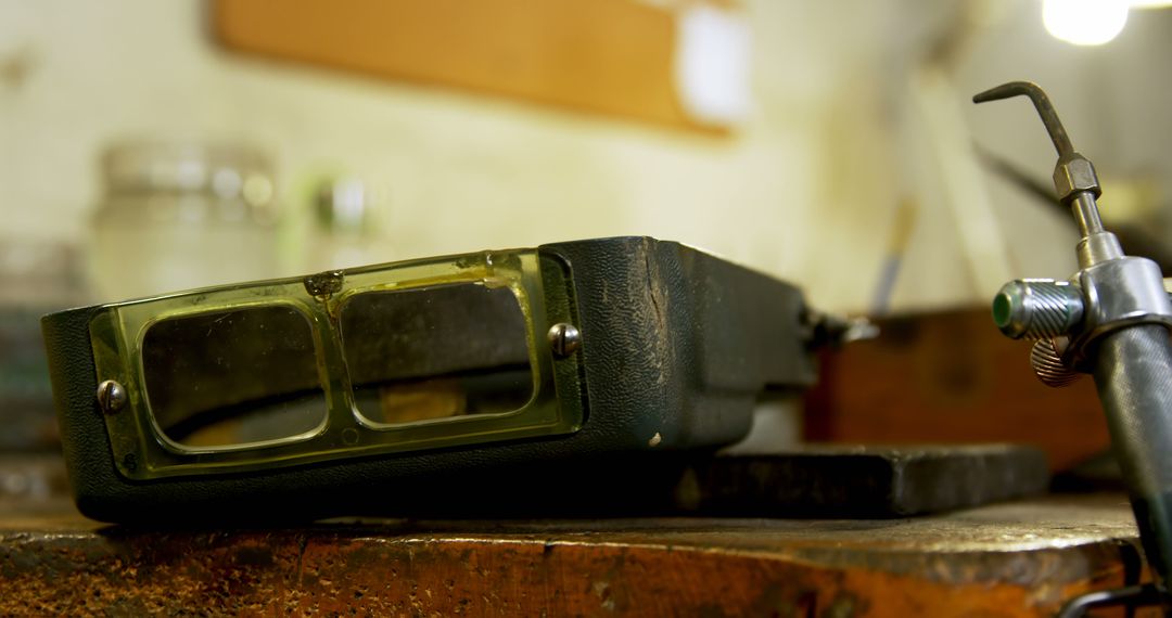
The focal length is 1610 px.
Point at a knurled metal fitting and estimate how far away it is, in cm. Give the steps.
Pixel: (1037, 308)
Edges: (993, 311), (1082, 306)
Size in the image = sqrt((1082 - 993)**2 + (311 - 306)**2) = 89 px
True size ~ 1.7 cm
Depth = focal length * true size / size in the image = 1610 * 1.7 / 89 = 30.8 cm
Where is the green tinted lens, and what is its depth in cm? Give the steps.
Pixel: (435, 353)
Edges: (343, 351), (526, 351)
Size in the image = 526 - 343 = 183 px
True size ~ 4.0 cm
Depth = focal length * true size / size in the image = 1610 * 4.0 / 183 = 35.2 cm
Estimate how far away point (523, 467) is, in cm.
33.2
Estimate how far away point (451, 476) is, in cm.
33.5
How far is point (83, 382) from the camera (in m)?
0.351
